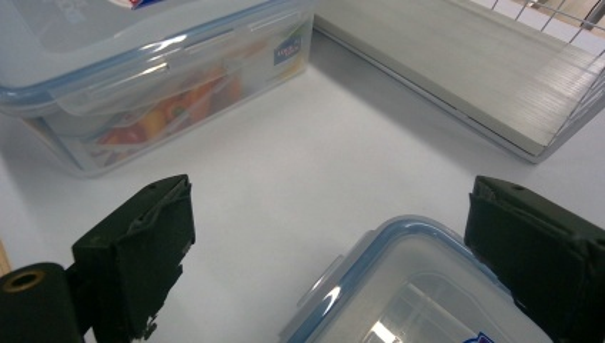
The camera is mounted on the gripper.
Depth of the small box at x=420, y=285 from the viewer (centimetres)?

15.9 cm.

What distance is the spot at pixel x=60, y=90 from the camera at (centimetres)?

13.6 cm.

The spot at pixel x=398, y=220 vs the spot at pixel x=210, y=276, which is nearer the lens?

The spot at pixel x=210, y=276.

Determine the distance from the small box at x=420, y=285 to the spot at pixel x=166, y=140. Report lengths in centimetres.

17.4 cm.

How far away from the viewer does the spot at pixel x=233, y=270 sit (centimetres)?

15.8 cm.

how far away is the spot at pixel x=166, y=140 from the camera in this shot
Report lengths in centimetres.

20.2 cm.

